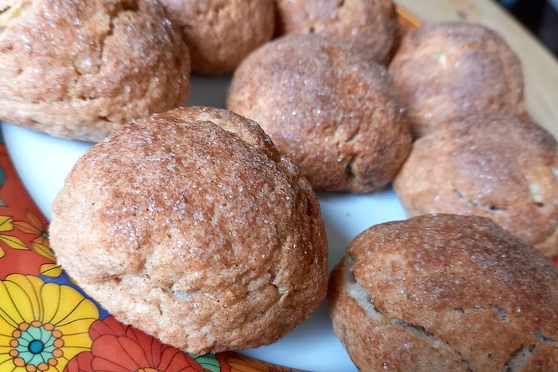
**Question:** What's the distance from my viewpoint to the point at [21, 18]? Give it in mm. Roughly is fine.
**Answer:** 215 mm

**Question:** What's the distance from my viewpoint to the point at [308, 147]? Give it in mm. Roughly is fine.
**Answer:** 247 mm

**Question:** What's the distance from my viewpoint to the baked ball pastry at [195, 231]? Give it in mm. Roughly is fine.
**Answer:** 187 mm

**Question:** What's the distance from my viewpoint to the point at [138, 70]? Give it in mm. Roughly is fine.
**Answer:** 227 mm

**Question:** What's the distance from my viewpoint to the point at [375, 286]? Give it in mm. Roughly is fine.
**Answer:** 213 mm

